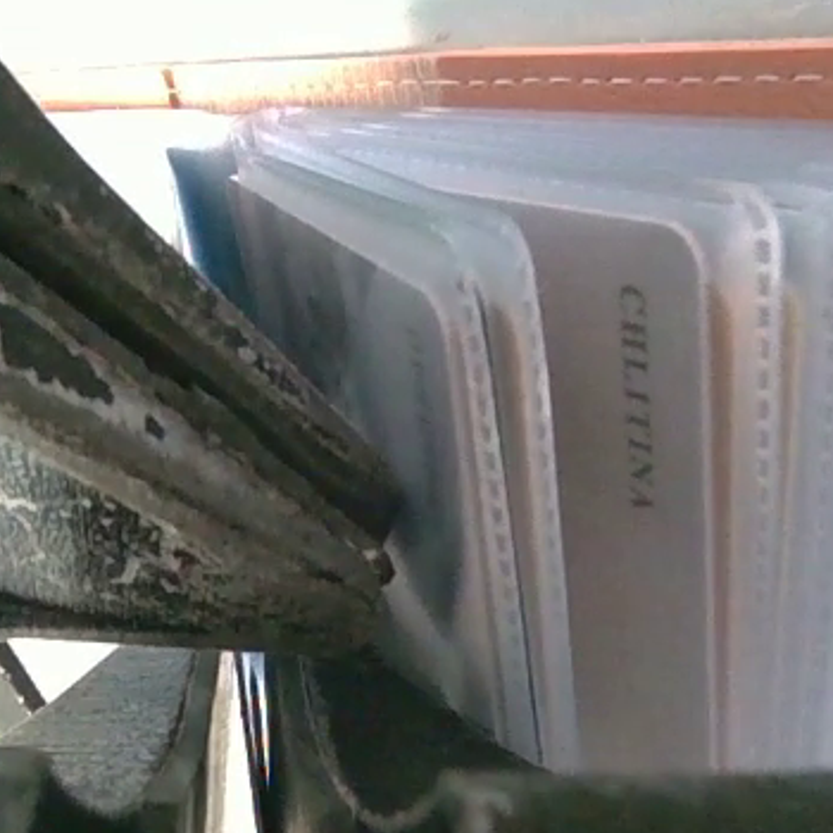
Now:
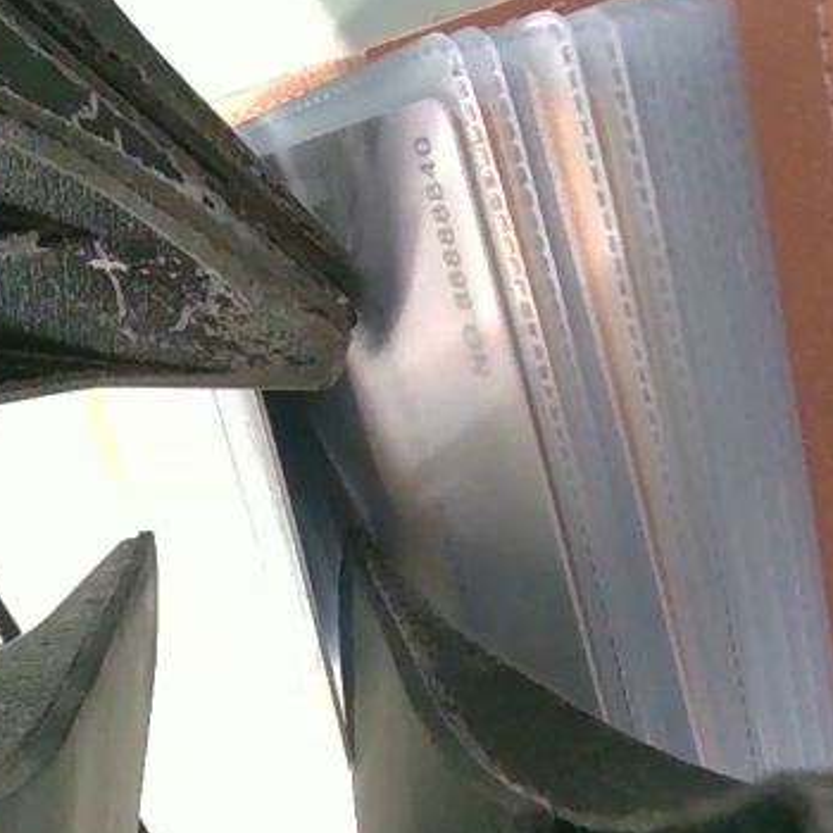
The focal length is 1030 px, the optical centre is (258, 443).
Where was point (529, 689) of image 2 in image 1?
on the gripper
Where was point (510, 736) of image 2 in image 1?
on the gripper
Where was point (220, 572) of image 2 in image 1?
hidden
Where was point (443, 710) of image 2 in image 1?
on the gripper
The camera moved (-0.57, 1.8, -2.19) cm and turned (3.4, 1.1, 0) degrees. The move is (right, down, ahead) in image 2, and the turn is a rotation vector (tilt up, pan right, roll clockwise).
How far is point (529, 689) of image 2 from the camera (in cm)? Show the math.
Same point in image 1: it moves with the camera, so can't triangulate
Depth by eye ≈ 9.1 cm
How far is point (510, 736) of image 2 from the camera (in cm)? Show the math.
Same point in image 1: it moves with the camera, so can't triangulate
Depth by eye ≈ 7.9 cm
